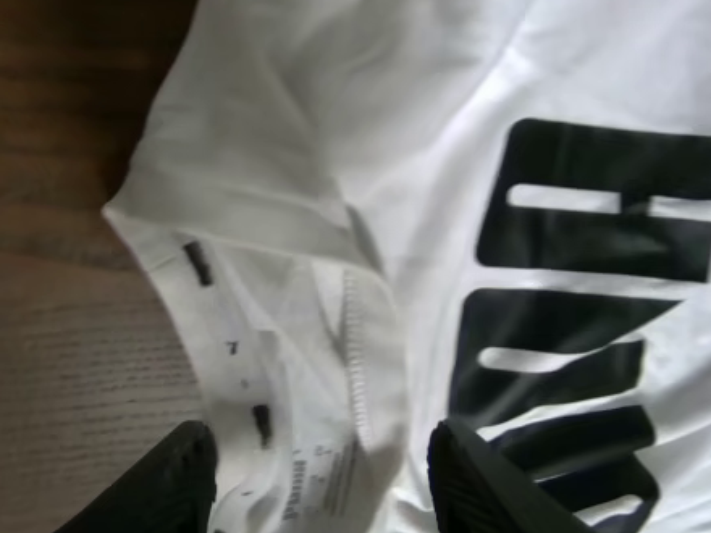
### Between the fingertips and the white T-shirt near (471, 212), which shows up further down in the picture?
the fingertips

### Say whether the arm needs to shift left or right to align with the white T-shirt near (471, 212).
right

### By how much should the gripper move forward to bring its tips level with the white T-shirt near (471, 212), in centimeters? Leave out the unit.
9.1

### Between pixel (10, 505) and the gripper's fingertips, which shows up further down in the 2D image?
pixel (10, 505)

